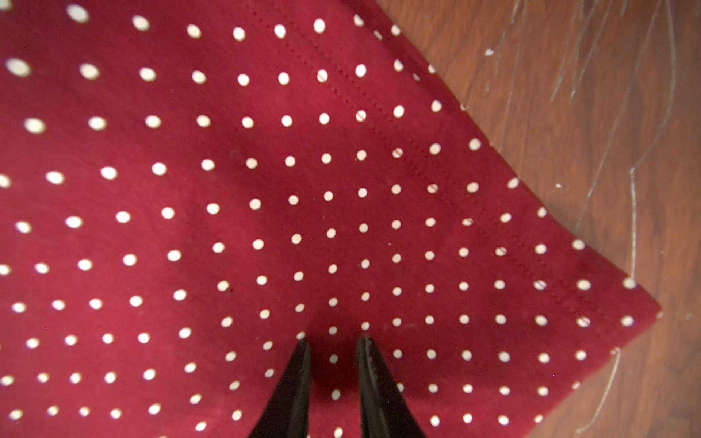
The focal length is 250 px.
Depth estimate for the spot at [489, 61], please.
8.8 centimeters
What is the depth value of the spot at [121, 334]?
8.7 centimeters
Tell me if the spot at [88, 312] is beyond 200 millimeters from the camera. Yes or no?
no
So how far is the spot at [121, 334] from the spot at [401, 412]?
9.8 centimeters
